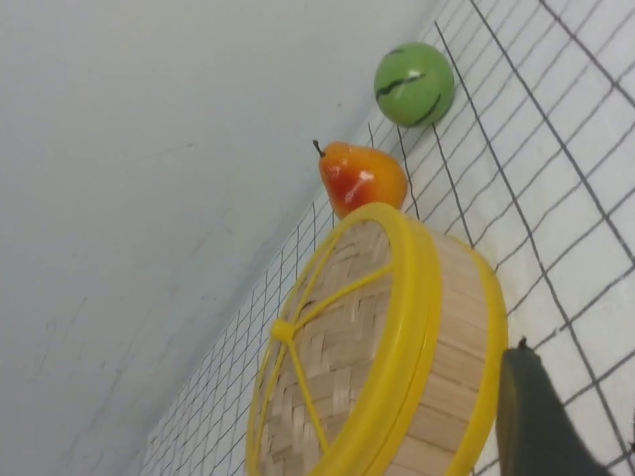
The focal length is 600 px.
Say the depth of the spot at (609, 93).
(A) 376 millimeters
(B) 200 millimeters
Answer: (A)
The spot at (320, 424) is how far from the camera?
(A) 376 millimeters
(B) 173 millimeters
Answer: (A)
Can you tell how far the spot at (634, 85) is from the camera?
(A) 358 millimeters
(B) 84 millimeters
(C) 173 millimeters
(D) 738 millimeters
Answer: (A)
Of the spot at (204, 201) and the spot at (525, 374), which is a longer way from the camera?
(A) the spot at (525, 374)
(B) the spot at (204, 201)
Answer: (B)
